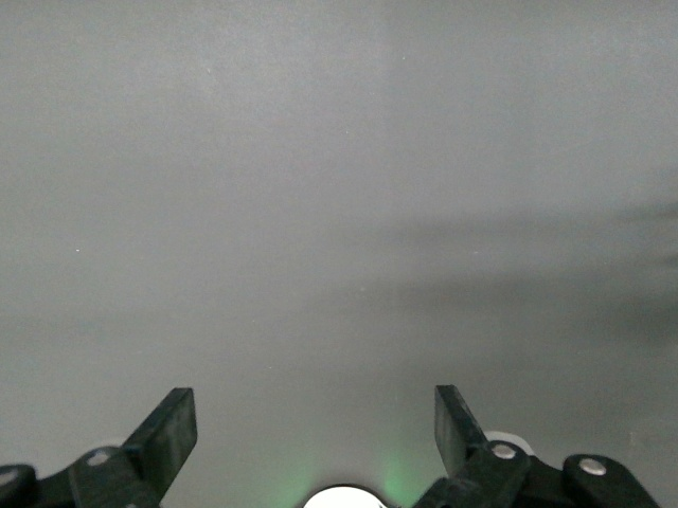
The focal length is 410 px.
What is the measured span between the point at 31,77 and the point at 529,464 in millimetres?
631

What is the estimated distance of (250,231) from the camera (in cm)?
54.0

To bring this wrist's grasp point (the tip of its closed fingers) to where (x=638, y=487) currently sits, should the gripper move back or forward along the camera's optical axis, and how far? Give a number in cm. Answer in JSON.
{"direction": "back", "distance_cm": 7.3}

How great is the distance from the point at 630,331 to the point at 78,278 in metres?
0.77

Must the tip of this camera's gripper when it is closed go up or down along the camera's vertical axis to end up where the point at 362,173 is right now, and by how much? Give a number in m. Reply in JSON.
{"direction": "up", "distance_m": 0.169}

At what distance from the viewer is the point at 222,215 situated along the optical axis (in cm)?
53.4

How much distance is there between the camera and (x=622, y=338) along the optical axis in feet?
1.87

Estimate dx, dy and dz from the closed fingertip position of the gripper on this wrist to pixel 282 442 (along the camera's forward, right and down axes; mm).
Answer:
(476, -84, 227)

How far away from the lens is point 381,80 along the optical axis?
480 mm

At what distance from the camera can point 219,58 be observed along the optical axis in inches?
18.79

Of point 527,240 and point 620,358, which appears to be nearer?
point 527,240

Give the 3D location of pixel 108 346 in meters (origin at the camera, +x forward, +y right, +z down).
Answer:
(0.598, -0.343, 0.129)

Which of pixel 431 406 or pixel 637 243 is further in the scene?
pixel 431 406

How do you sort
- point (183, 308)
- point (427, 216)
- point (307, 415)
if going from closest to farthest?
point (427, 216), point (183, 308), point (307, 415)

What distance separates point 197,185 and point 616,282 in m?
0.57

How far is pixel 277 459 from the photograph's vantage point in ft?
2.13

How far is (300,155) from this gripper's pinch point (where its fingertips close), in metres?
0.40

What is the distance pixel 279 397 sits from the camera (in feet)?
2.02

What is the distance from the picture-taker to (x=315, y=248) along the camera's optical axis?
54.4 centimetres

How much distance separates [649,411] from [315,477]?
51.9 cm

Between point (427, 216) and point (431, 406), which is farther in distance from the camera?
point (431, 406)

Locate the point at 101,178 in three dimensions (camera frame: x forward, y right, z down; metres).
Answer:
(0.524, -0.310, -0.103)

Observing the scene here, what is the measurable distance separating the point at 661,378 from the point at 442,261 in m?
0.37

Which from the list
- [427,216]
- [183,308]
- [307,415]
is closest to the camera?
[427,216]

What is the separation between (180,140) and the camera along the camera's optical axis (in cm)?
50.7

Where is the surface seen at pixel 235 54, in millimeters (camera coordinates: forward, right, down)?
(475, -124, -238)

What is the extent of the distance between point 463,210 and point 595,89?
7.98 inches
